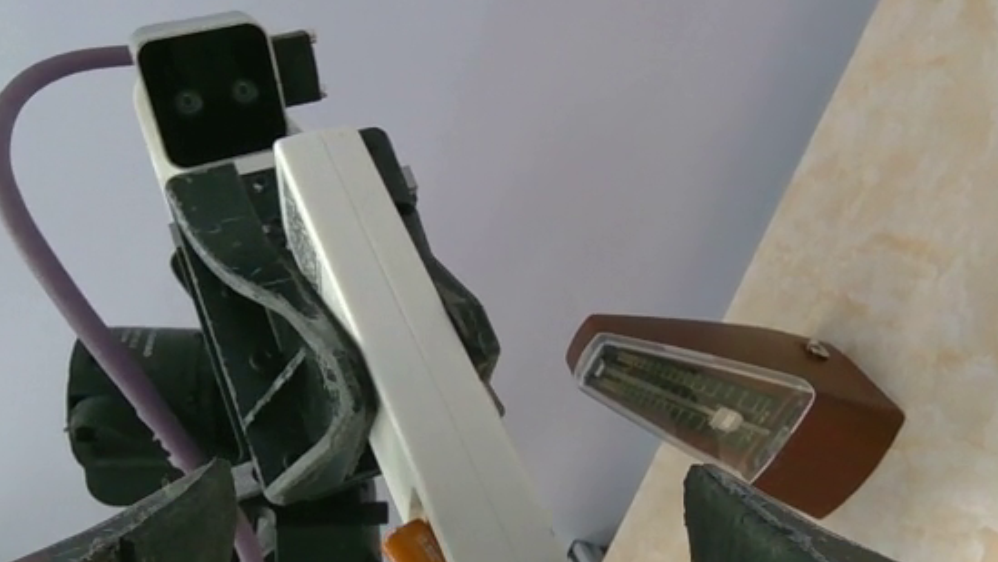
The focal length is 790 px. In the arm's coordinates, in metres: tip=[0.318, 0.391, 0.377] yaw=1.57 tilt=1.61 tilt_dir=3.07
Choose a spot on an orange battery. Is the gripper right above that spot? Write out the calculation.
Orange battery: at (413, 550)
Where the gripper would land: (459, 477)
Error right in the image ≈ -0.012 m
Error up in the image ≈ -0.010 m
Image right, in the arm's axes = (cos(yaw), sin(yaw)) = (cos(1.57), sin(1.57)) = (0.001, 1.000)
Image up, in the arm's axes = (-sin(yaw), cos(yaw)) = (-1.000, 0.001)
Move = error right * image right + error up * image up = -0.012 * (0.001, 1.000) + (-0.010) * (-1.000, 0.001) = (0.010, -0.012) m
Target = tip + move = (0.318, 0.391) + (0.010, -0.012) = (0.328, 0.379) m
Distance to move = sqrt(0.010^2 + (-0.012)^2) = 0.016 m
Lined up (within 0.02 m)? 0.016 < 0.02, so yes
